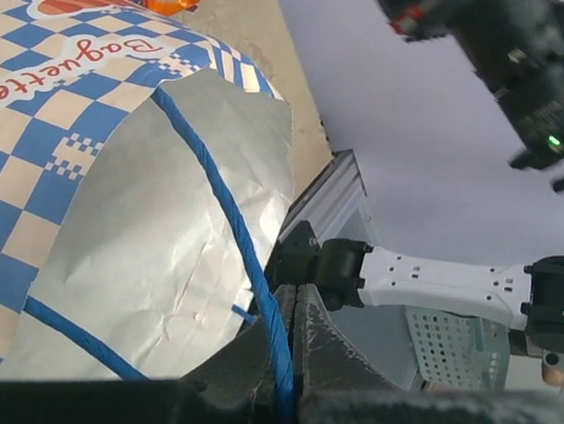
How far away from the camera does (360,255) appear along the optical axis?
0.60 metres

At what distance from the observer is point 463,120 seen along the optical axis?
0.74 meters

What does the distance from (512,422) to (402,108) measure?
0.79 metres

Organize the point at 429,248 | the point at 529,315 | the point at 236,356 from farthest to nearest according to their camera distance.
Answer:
the point at 429,248
the point at 529,315
the point at 236,356

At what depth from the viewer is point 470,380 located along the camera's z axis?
3.316 feet

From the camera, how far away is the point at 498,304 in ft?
1.65

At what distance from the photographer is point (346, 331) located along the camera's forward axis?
83.6 cm

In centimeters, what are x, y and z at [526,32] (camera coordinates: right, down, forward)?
(14.0, -10.3, 25.9)

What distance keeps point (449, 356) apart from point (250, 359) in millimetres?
1037

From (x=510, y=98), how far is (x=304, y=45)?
1.876 feet

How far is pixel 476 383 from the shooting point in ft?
3.30

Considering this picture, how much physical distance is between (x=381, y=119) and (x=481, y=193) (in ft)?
0.71

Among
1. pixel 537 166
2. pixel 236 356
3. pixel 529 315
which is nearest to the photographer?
pixel 236 356

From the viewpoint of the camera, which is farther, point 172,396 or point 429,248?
point 429,248

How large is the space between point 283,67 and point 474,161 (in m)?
0.35

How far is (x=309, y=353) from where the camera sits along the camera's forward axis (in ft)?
0.29

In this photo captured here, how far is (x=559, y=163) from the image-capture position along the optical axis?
0.917 ft

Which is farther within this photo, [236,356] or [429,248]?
[429,248]

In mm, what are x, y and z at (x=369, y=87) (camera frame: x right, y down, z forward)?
(147, -209, 788)

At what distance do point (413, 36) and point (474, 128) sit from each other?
49.8cm

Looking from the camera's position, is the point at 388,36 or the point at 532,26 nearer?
the point at 532,26

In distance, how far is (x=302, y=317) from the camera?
11.1 cm

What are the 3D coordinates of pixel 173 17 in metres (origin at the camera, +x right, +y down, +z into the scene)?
(-0.127, -0.230, 0.573)
